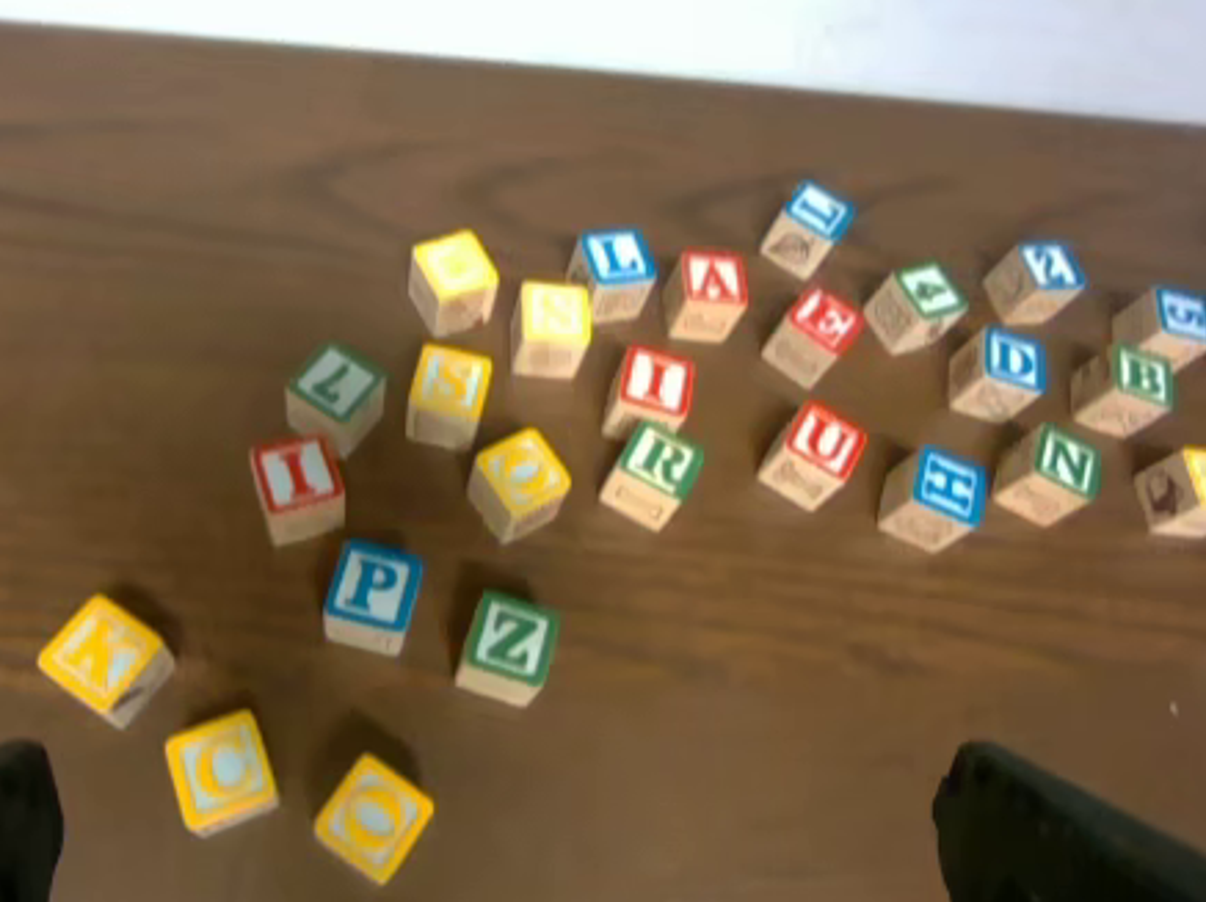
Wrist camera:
The yellow block located at 376,817 has a width of 1.2 in.
